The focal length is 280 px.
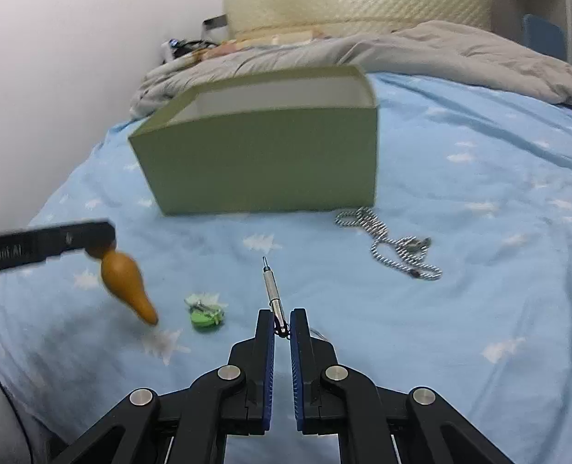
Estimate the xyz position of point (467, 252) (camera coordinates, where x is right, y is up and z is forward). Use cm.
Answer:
(15.7, -1.6, 20.8)

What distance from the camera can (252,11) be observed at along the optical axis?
55.44 inches

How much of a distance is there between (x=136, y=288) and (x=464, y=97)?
0.685 m

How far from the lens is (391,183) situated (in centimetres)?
29.4

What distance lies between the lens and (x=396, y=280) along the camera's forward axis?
0.204m

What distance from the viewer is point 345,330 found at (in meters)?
0.178

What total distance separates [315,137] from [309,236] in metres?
0.087

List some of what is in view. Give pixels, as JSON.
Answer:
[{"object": "thin metal keychain rod", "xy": [271, 288]}, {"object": "beaded silver chain", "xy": [390, 243]}]

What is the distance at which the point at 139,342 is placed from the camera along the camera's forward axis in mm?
191

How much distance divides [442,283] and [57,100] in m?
1.397

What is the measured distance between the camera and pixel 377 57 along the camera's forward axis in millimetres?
630

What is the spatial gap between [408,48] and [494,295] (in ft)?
2.374

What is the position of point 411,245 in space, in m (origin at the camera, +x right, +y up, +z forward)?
(0.107, -0.011, 0.226)

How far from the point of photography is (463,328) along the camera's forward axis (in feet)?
0.526

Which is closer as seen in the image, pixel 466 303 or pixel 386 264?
pixel 466 303

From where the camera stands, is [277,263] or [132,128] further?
[132,128]

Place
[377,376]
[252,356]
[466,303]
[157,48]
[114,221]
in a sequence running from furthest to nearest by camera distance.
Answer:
[157,48], [114,221], [466,303], [377,376], [252,356]

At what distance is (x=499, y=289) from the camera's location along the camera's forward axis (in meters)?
0.174
